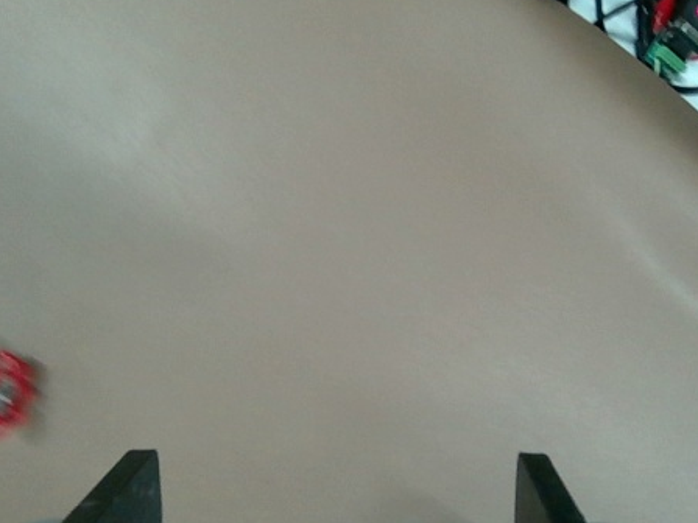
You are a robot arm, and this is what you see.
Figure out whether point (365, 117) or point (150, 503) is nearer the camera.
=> point (150, 503)
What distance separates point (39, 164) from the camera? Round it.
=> 40 centimetres
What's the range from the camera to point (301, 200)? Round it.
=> 41 centimetres
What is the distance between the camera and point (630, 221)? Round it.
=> 42 centimetres
